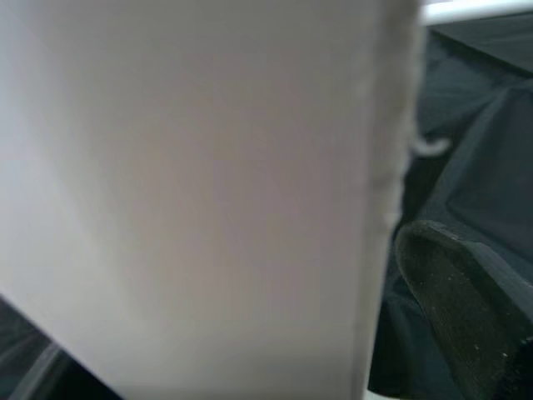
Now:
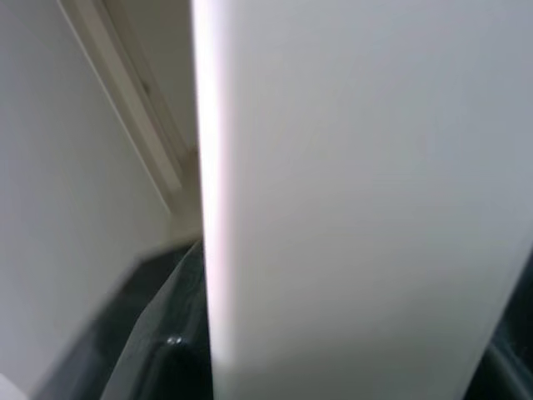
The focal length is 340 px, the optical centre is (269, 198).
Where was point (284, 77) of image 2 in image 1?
out of view
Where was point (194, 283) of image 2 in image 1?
on the gripper
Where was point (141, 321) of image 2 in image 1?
on the gripper
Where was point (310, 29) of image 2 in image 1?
out of view
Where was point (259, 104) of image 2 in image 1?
out of view
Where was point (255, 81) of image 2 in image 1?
out of view
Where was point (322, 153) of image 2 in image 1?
out of view
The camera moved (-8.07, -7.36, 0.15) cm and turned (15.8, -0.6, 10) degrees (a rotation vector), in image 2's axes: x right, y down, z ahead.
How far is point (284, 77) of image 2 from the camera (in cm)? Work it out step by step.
Same point in image 1: out of view, so can't triangulate
Estimated depth ≈ 4.6 cm
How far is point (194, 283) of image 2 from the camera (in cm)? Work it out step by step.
Same point in image 1: it moves with the camera, so can't triangulate
Estimated depth ≈ 6.4 cm
